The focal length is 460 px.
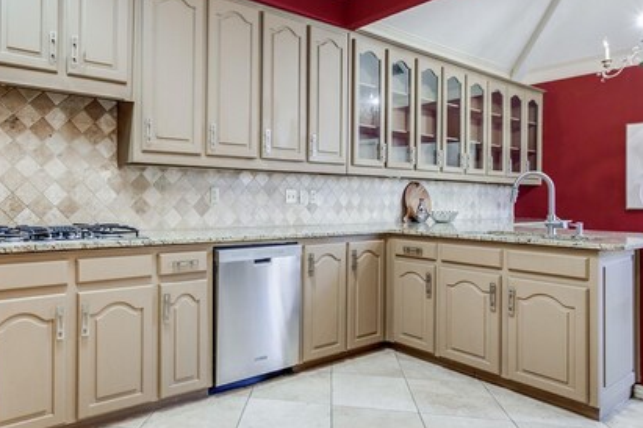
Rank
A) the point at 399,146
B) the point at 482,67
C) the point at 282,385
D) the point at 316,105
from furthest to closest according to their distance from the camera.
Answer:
the point at 482,67
the point at 399,146
the point at 316,105
the point at 282,385

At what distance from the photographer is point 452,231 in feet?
10.6

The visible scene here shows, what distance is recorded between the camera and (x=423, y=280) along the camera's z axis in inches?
130

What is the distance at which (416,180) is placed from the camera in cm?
454

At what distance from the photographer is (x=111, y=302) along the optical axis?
2.08 meters

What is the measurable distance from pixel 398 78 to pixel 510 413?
8.47 ft

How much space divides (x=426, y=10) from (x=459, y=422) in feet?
9.96

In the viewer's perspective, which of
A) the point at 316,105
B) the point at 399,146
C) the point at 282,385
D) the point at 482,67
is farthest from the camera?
the point at 482,67

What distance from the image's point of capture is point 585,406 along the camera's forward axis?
2.60 meters

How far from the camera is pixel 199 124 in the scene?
2672 millimetres

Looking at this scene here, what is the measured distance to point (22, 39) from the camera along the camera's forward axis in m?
1.98

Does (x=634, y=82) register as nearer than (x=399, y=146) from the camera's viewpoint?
No

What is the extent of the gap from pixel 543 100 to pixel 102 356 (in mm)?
5400

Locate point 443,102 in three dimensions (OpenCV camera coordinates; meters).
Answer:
(1.08, -1.02, 4.30)

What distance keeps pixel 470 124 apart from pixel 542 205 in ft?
5.59

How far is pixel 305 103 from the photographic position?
3.23 meters

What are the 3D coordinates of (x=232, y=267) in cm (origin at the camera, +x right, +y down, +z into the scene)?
(-50, 30, 252)

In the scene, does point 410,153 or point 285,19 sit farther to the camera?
point 410,153

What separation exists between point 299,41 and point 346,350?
2168 mm

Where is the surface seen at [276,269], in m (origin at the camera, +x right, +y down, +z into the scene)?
(-0.28, 0.33, 2.73)

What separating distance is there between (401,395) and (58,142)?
240 centimetres

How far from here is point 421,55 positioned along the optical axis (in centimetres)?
408
